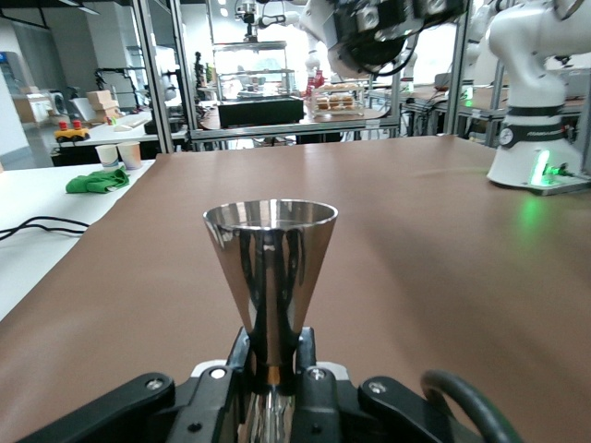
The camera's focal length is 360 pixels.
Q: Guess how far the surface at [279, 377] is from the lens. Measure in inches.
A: 5.4 in
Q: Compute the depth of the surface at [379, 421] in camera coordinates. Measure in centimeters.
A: 10.3 cm
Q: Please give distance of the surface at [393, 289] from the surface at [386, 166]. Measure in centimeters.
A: 66.0 cm
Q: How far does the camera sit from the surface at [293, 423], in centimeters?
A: 8.9 cm
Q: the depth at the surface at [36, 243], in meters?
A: 0.718 m
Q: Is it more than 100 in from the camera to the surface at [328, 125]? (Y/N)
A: N
